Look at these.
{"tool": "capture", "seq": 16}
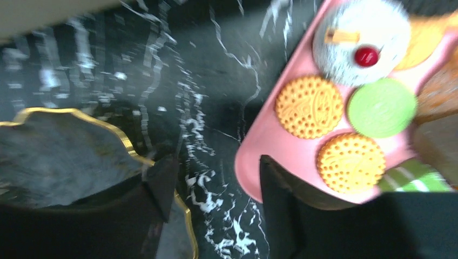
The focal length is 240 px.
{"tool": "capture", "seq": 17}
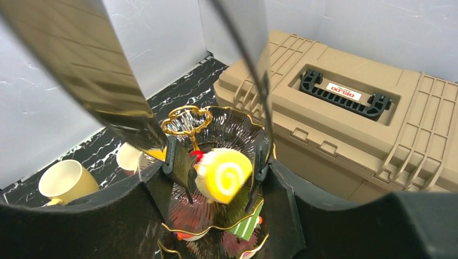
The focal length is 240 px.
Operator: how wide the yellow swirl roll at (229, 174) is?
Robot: Approximately 5.4 centimetres
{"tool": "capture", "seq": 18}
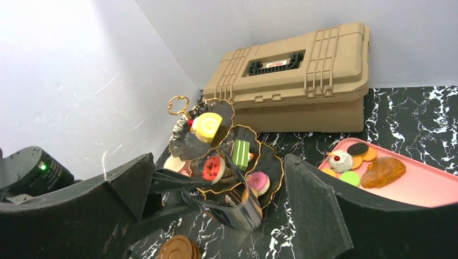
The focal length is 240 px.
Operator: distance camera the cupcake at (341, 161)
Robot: Approximately 55.6 centimetres
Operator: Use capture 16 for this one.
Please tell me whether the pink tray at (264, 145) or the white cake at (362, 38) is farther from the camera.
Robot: The pink tray
